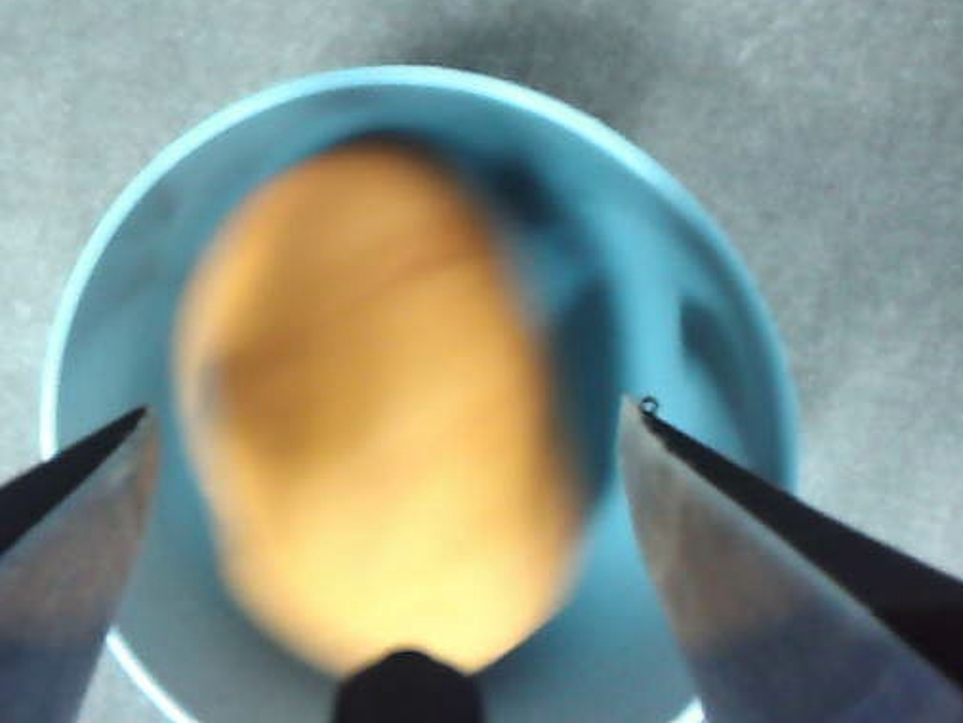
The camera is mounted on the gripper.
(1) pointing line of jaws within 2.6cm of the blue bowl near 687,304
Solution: no
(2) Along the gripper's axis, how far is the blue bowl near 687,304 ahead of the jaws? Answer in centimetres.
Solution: 1.6cm
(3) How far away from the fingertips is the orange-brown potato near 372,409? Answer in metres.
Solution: 0.005m
